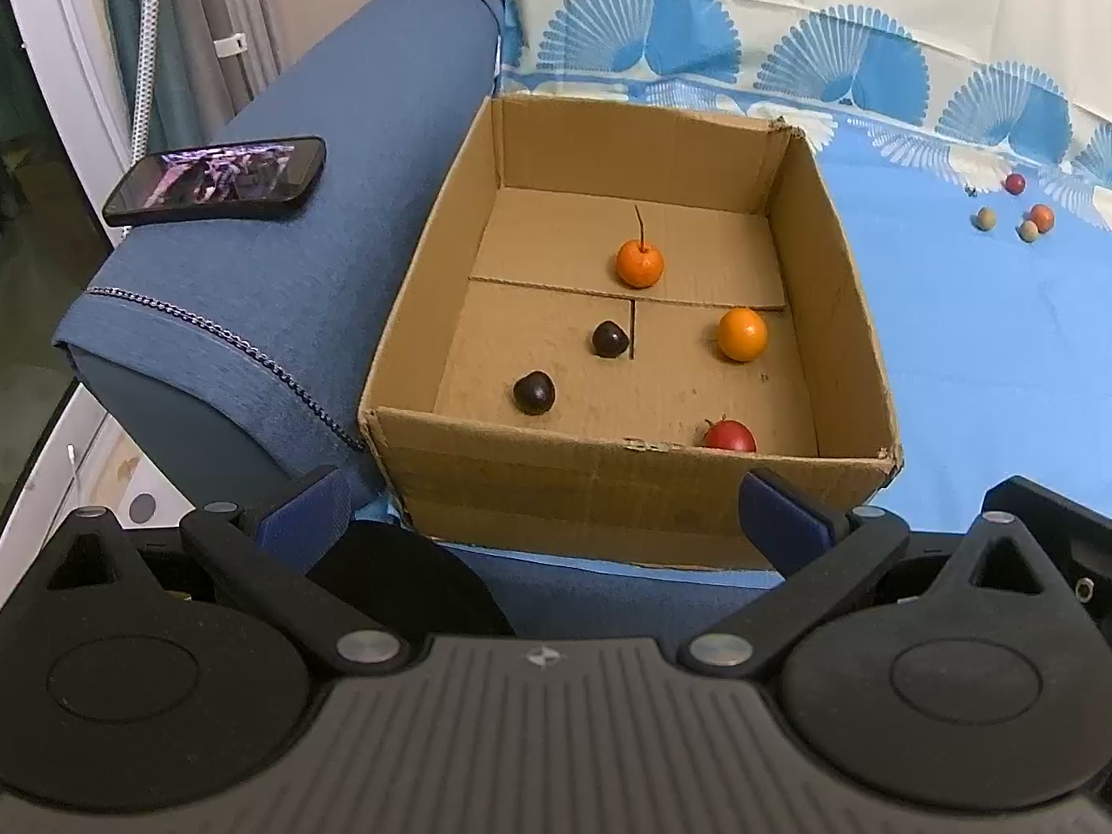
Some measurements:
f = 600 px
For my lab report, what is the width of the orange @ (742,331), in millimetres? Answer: 38 mm
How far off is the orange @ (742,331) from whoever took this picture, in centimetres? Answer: 42.1 cm
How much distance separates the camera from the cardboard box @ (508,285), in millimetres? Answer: 488 mm
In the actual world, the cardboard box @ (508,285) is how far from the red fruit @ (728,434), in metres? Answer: 0.217 m
